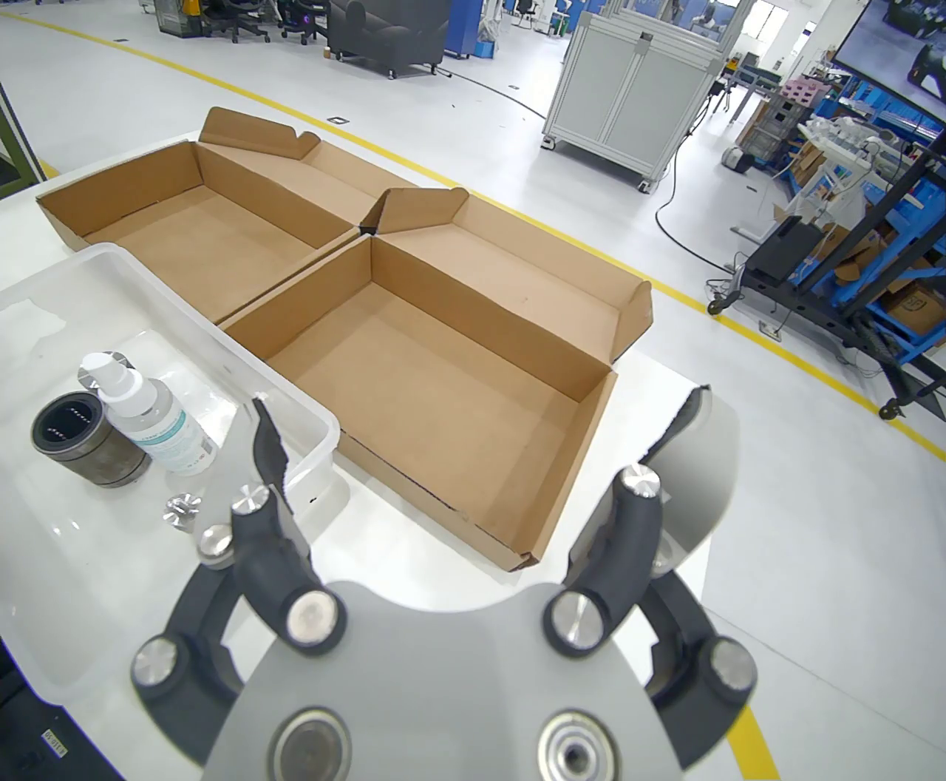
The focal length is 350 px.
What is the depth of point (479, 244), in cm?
53.4
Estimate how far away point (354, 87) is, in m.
2.69
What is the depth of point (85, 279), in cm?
29.9
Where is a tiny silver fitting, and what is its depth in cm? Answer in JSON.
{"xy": [179, 509], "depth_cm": 25.7}
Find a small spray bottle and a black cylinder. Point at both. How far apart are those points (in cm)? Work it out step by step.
Small spray bottle: pixel (149, 418), depth ~ 22.9 cm
Black cylinder: pixel (82, 439), depth ~ 23.1 cm
Gap in the image plane ~ 5.8 cm
Depth gap = 23.1 - 22.9 = 0.2 cm
Total distance = sqrt(gap in the image plane**2 + depth gap**2) = sqrt(5.8**2 + 0.2**2) = 5.8 cm
